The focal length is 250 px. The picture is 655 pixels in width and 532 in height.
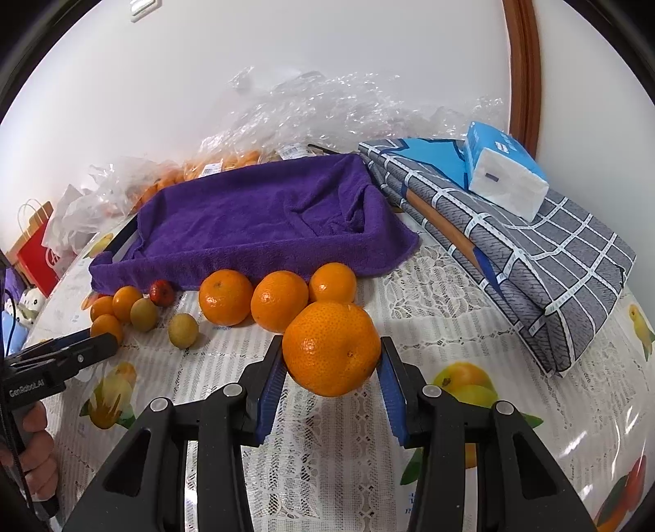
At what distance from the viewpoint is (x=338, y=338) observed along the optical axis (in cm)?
9.7

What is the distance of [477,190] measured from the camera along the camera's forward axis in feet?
0.730

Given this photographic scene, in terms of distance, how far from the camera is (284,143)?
37.4cm

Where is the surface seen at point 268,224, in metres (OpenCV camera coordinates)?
(-0.066, -0.056, 0.254)

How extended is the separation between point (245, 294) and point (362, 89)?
16.79 inches

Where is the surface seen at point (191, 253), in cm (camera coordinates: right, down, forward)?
(-11.1, -2.0, 17.8)

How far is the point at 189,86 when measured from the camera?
35.1 cm

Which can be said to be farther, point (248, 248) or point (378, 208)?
point (378, 208)

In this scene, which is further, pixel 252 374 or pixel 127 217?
pixel 127 217

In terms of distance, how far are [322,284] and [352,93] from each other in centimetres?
40.2

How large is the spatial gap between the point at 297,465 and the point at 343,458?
23mm

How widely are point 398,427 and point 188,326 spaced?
14.7 cm

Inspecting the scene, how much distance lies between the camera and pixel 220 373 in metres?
0.144

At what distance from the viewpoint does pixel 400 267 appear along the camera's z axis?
0.196m

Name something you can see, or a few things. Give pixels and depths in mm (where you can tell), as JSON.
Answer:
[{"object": "large mandarin", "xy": [331, 349], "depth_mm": 95}, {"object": "purple towel-lined tray", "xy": [261, 217], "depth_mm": 267}, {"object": "red paper bag", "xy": [36, 245]}, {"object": "tissue pack", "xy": [504, 176], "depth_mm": 195}, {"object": "folded grey checked cloth", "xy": [533, 245], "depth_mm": 167}]

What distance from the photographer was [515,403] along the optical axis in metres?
0.103

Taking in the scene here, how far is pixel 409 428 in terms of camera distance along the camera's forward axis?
6.3 cm
